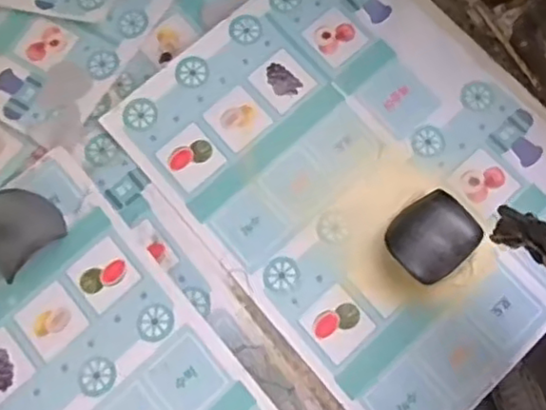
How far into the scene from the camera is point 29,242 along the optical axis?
2.588ft

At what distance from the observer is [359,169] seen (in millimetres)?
770

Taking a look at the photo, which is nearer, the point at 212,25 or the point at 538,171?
the point at 538,171

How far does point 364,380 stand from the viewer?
71.7 centimetres

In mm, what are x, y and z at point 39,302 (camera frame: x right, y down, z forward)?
(-252, 104, 802)

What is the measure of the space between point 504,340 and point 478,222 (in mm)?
130

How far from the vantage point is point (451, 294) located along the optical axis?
71.3 cm

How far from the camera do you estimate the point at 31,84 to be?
0.89m

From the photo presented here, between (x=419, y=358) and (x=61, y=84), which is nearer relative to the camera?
(x=419, y=358)

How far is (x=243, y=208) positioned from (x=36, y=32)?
0.37 metres

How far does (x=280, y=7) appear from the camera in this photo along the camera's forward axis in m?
0.83

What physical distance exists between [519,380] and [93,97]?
41.09 inches

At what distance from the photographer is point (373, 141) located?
2.536 ft

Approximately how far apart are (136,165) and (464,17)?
44.6 cm

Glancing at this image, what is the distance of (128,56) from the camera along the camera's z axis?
86.5 centimetres

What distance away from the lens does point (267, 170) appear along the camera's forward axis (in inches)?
31.12

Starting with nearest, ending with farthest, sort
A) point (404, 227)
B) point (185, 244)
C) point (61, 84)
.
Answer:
1. point (404, 227)
2. point (185, 244)
3. point (61, 84)

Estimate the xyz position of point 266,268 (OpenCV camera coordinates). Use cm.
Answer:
(-0.4, 7.1, 76.6)

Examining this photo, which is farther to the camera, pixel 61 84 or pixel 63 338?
pixel 61 84

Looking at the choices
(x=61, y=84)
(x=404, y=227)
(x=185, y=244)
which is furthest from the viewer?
(x=61, y=84)

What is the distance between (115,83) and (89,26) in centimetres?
9.5

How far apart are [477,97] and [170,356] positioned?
0.46 metres

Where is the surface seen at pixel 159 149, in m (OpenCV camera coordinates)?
(-0.132, -0.068, 0.816)
